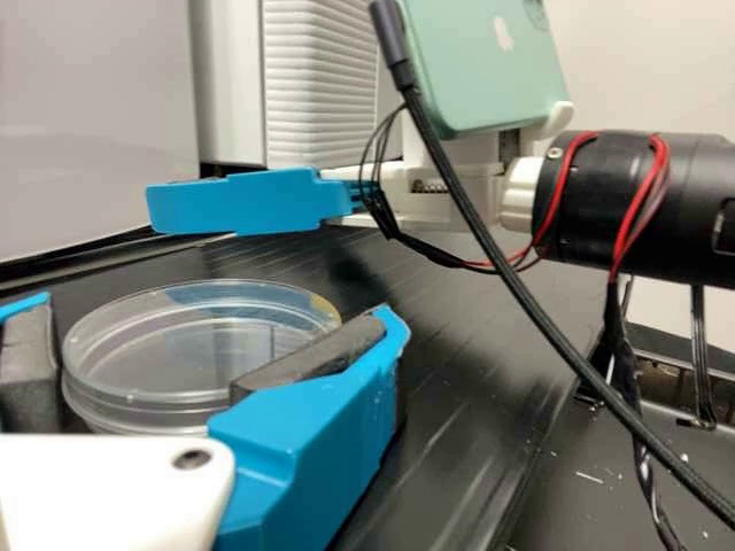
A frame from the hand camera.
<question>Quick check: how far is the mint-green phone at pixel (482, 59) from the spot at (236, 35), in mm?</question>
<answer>about 313 mm</answer>
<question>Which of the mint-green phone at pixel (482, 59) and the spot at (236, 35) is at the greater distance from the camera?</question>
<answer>the spot at (236, 35)</answer>
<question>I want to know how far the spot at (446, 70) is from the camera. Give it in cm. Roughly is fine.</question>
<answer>about 17 cm</answer>
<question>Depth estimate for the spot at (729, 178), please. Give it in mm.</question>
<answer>about 174 mm</answer>
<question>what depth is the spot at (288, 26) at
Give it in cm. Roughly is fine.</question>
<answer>about 43 cm</answer>
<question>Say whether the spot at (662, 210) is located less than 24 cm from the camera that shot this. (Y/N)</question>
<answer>Y</answer>
